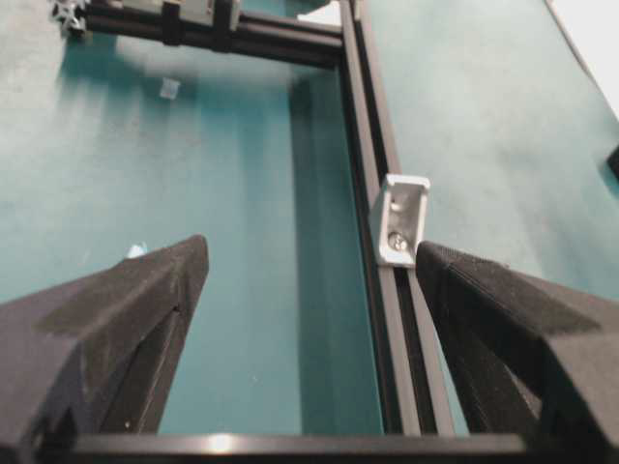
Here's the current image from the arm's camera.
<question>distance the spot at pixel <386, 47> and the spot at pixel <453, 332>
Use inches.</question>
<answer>13.2</answer>
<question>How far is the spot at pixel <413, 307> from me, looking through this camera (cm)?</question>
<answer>24.6</answer>
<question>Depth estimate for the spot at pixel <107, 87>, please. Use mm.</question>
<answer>347</answer>
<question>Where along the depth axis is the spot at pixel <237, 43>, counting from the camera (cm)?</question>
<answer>35.9</answer>
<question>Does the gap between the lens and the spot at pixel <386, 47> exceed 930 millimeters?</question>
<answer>Nope</answer>
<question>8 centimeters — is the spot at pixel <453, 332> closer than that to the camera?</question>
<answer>Nope</answer>
